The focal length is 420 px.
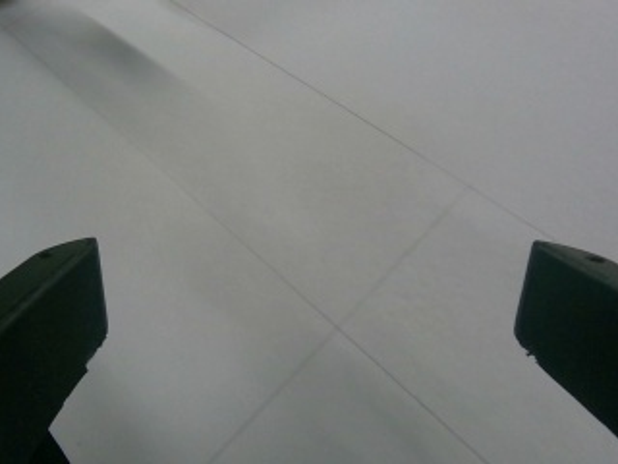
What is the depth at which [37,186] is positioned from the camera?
0.690 feet

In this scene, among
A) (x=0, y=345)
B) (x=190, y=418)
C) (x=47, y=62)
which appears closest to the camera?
(x=0, y=345)

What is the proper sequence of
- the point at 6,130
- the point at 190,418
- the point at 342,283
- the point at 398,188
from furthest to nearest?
the point at 6,130 → the point at 398,188 → the point at 342,283 → the point at 190,418

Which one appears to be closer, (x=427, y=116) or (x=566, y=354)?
(x=566, y=354)

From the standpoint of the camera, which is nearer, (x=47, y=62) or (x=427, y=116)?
(x=427, y=116)

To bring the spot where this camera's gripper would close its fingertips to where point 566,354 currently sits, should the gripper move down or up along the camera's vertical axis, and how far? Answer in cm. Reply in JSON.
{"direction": "down", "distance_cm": 1.7}

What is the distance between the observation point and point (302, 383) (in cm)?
16.5

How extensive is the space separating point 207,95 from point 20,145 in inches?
4.36

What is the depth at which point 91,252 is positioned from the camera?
0.079m

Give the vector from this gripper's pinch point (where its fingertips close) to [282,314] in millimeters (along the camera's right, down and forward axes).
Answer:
(-9, 28, 65)

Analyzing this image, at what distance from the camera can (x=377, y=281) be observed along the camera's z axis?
0.184 meters

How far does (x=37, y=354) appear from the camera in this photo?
6.2 cm

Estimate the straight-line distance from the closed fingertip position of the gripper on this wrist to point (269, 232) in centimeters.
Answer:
8.4

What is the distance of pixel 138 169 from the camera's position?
21.4cm

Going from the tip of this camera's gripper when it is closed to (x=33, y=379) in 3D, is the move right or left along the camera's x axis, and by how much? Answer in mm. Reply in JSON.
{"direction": "left", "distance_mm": 41}

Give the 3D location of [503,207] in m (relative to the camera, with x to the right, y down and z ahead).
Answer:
(0.087, -0.011, 0.199)

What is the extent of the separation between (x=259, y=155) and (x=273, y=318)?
8.6 cm

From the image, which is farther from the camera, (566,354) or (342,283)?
(342,283)

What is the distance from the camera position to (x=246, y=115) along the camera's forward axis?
0.751 ft

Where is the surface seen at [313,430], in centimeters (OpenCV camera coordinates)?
(0.2, 7.4, 15.8)

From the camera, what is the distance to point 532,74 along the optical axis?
0.236m

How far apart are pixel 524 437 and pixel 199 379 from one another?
0.398ft

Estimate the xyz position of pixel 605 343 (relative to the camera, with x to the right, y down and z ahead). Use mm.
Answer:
(50, 19, 76)

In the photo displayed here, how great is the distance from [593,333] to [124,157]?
0.696 ft

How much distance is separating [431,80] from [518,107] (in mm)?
46

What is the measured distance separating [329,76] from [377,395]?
0.557ft

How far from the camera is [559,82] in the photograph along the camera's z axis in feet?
0.765
